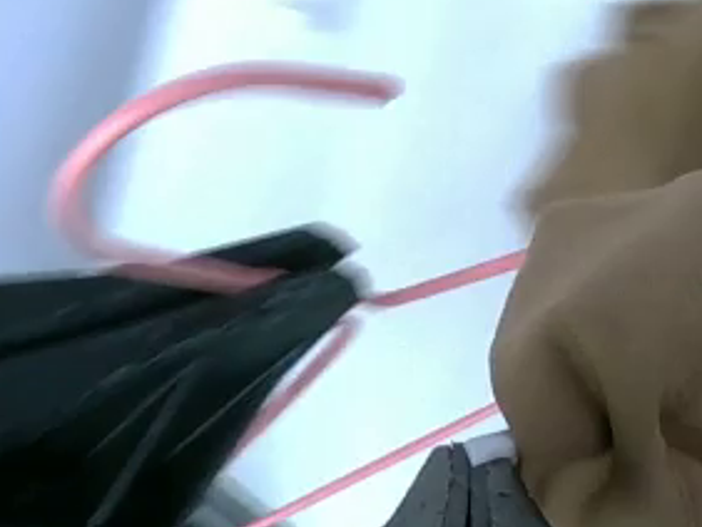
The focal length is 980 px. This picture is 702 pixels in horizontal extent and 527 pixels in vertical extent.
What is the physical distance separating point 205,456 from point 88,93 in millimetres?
636

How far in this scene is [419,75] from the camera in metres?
0.58

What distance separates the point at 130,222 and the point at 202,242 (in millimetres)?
90

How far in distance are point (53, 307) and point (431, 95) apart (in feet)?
1.32

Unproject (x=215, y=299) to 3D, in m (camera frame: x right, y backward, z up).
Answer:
(-0.029, -0.216, -0.007)

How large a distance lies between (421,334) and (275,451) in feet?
0.47

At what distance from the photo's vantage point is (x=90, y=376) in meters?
0.20

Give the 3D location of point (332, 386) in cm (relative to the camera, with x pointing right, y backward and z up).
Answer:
(-1.1, -61.8, -7.3)

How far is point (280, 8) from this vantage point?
668 millimetres

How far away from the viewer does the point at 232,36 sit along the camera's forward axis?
700 millimetres

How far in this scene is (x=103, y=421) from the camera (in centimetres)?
20.8

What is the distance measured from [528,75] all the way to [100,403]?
1.261ft

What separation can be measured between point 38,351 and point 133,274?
27 mm

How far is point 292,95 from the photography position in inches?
25.87

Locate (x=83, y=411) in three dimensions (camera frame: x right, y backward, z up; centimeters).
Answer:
(-5.3, -20.3, -2.9)

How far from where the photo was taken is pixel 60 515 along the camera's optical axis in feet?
0.70

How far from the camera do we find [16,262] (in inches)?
32.82

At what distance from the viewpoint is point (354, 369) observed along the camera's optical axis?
605 millimetres
